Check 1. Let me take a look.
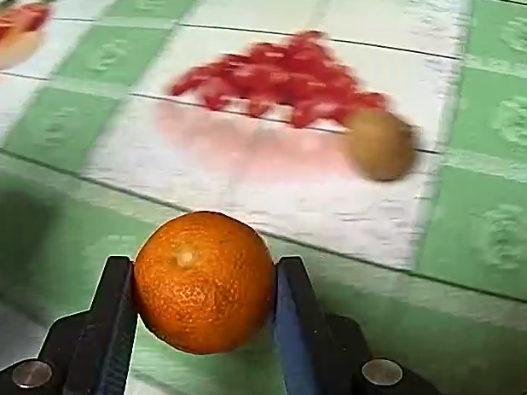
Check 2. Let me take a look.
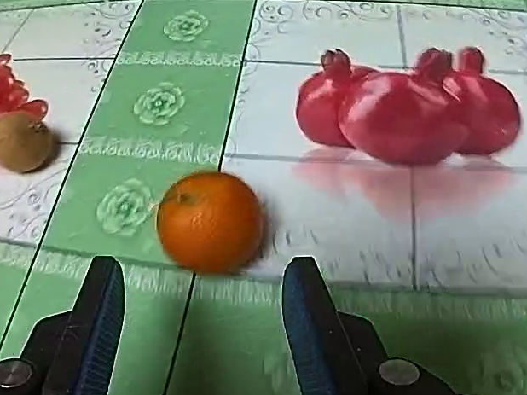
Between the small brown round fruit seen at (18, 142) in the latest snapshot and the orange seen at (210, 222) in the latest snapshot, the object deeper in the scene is the small brown round fruit.
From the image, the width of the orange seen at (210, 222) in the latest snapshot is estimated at 33 mm.
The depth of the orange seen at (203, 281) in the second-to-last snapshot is 106 mm.
